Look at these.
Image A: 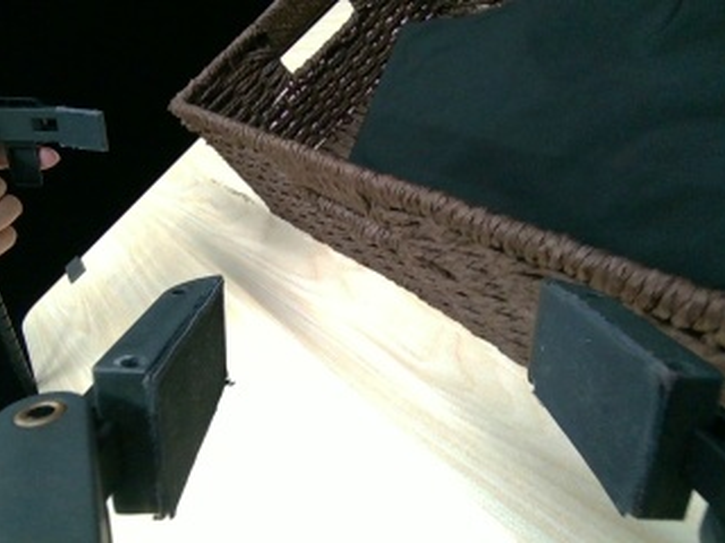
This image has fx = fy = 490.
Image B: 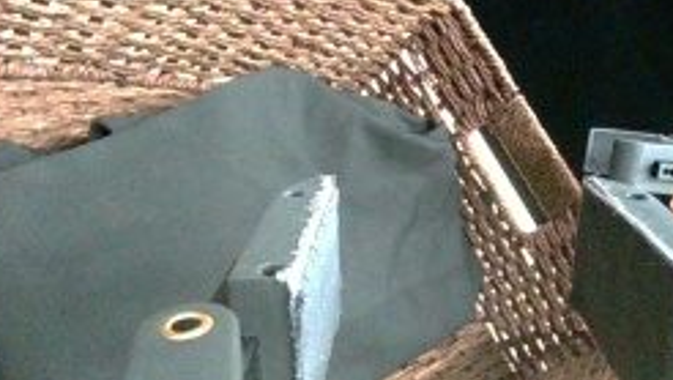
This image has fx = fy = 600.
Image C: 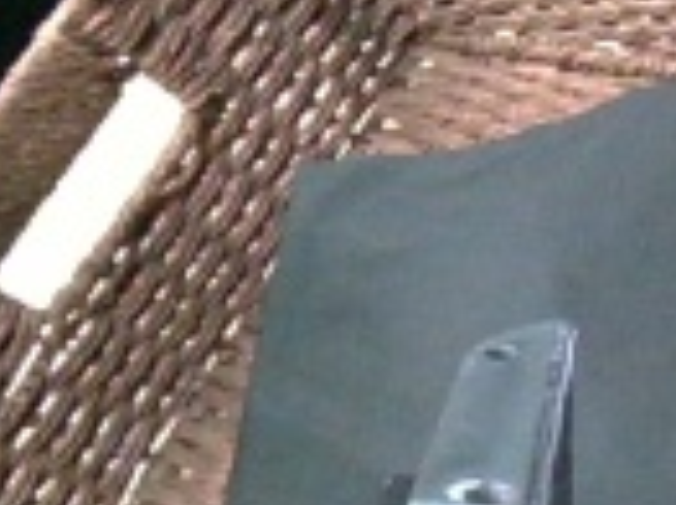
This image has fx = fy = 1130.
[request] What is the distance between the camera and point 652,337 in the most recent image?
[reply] Estimated at 240 mm.
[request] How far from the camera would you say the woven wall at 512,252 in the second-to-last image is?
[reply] Depth: 394 mm.
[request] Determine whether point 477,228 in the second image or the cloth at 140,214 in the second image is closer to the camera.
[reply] the cloth at 140,214 in the second image
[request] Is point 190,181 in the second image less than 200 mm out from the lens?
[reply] no
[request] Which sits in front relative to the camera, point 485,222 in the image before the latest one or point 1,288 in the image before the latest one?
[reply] The nearer one is point 1,288 in the image before the latest one.
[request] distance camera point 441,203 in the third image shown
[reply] I'd estimate 308 mm.
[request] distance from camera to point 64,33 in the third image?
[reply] The depth is 371 mm.
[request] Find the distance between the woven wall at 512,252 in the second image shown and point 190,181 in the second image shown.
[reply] About 235 mm apart.
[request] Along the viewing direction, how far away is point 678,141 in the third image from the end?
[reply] Looks like 216 mm.
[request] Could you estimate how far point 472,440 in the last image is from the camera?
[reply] About 80 mm from the camera.
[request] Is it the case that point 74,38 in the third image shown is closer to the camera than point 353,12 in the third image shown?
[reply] yes
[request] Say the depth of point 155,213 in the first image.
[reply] About 543 mm.
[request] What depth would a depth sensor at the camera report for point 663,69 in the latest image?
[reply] Estimated at 364 mm.
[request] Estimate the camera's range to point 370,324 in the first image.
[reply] Estimated at 302 mm.
